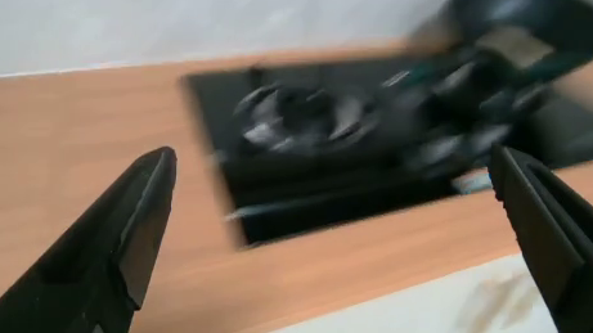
Seen from the camera, the spot at (290,190) lies at a depth of 0.527 m.
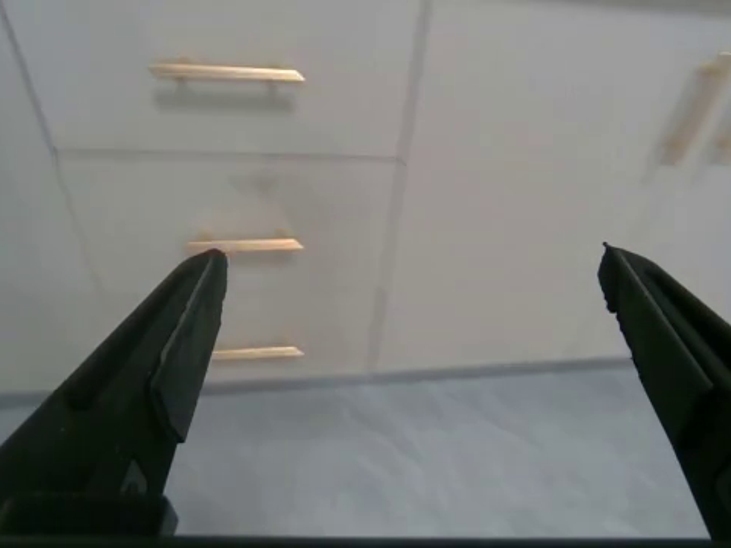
Seen from the camera, the spot at (638,137) lies at a depth of 0.655 m.
